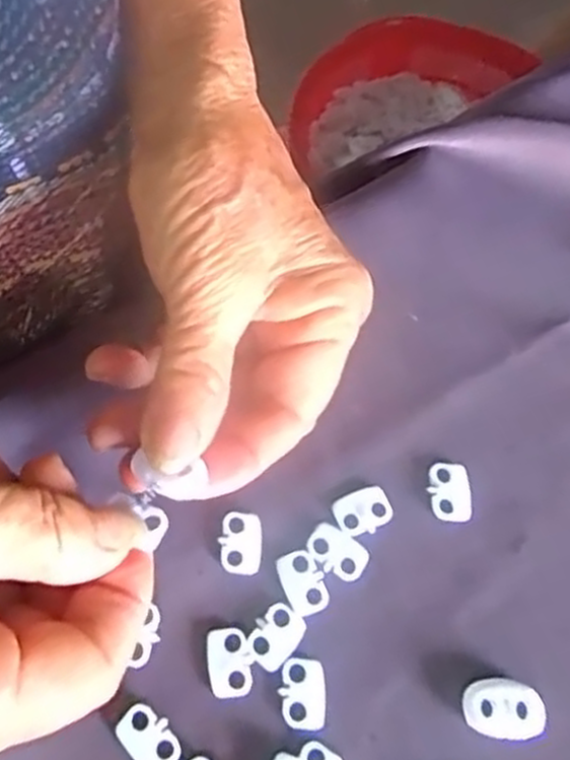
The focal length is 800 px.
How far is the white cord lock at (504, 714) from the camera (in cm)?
23.2
